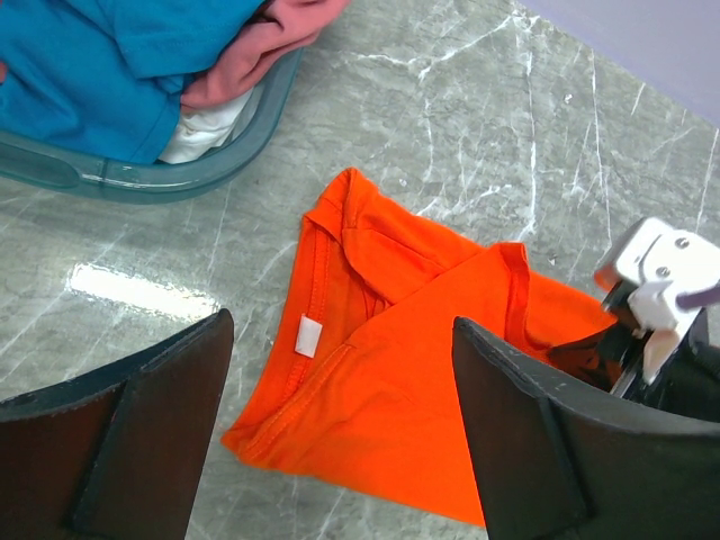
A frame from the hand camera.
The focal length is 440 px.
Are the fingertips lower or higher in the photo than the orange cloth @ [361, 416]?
higher

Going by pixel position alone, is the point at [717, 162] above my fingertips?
yes

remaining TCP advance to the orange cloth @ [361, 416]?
4.1 centimetres

